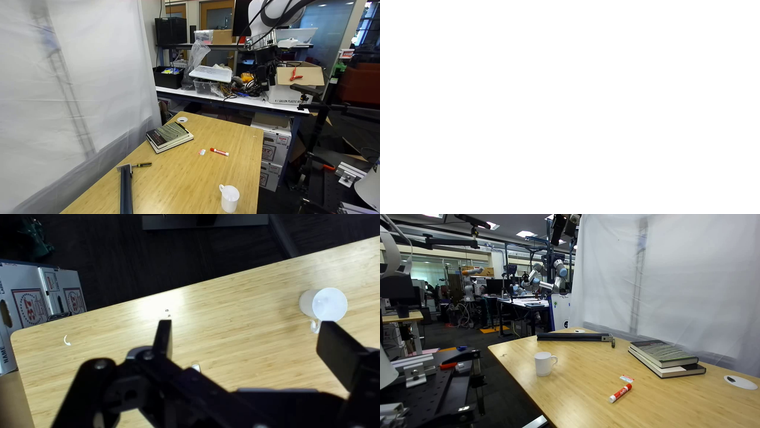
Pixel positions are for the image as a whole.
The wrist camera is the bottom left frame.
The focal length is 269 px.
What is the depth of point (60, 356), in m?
0.67
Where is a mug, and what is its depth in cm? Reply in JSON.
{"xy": [330, 305], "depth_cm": 56.5}
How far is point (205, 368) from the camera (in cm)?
65.8
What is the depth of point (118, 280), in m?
1.43
